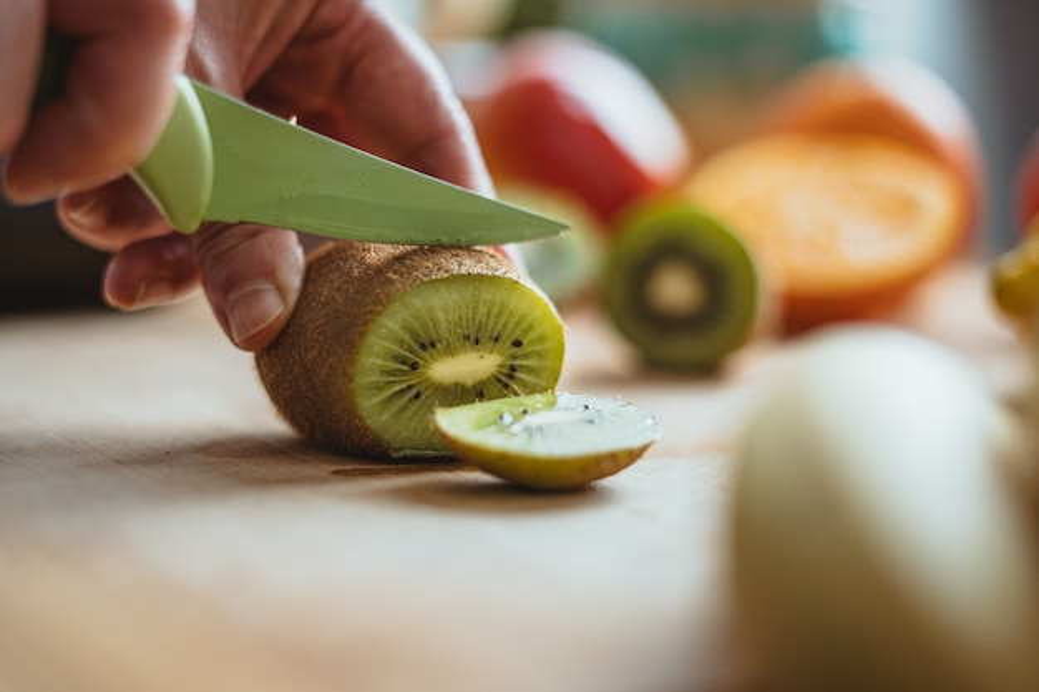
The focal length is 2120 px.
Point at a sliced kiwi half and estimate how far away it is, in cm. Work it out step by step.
Position in the image: (405, 346)
Endpoints: (263, 379), (555, 312)
Apparent span = √((555 - 263)² + (379 - 312)²) = 300 px
Physical span ≈ 6.6 cm
Distance = focal length · physical span / apparent span = 2120 · 6.6 / 300 = 46.6 cm
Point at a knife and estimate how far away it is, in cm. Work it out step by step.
Position in the image: (299, 176)
Endpoints: (35, 107), (558, 231)
Apparent span = √((558 - 35)² + (231 - 107)²) = 537 px
Physical span ≈ 11.5 cm
Distance = focal length · physical span / apparent span = 2120 · 11.5 / 537 = 45.4 cm
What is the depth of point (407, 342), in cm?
46.0
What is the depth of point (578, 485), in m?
0.443
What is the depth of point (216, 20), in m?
0.483
